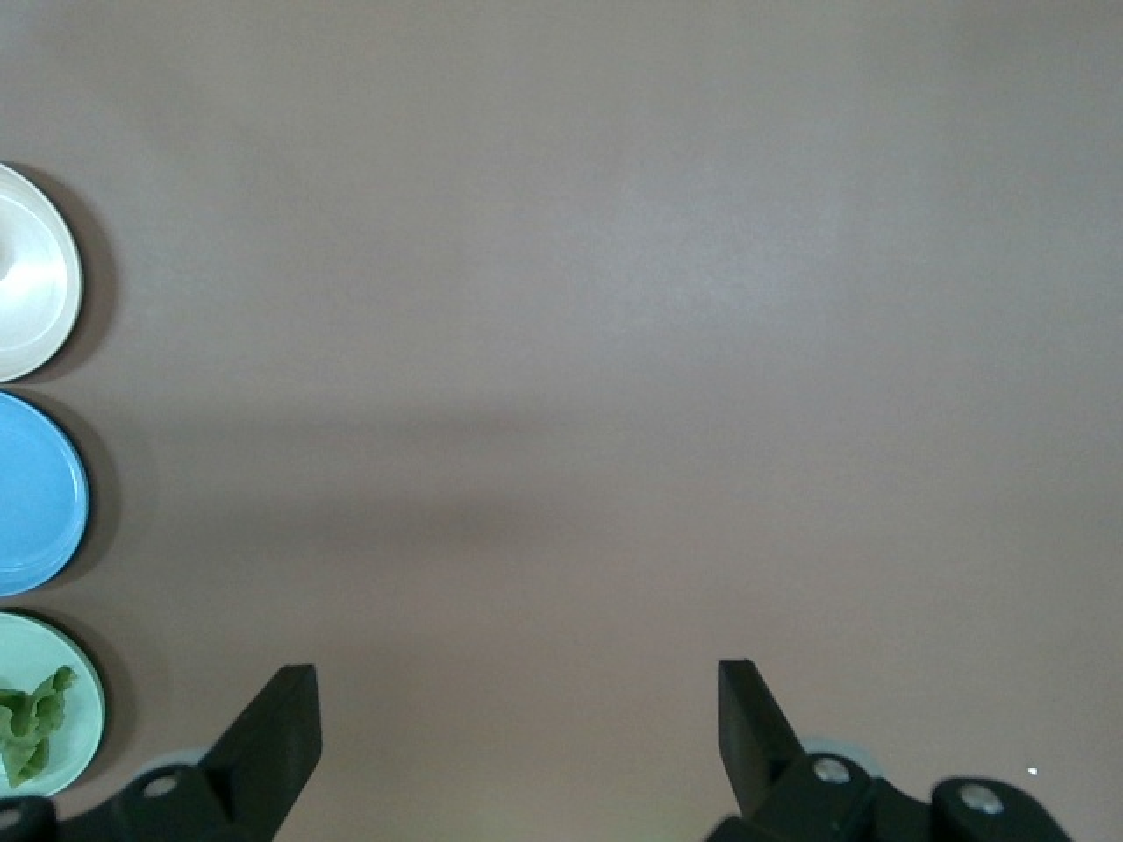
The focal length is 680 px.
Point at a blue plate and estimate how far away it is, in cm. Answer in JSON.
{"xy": [44, 490], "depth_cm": 62.8}
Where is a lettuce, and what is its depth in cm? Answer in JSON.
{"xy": [32, 718], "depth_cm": 64.0}
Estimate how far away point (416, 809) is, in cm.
68.1
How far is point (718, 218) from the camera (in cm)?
59.9
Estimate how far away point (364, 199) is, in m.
0.601
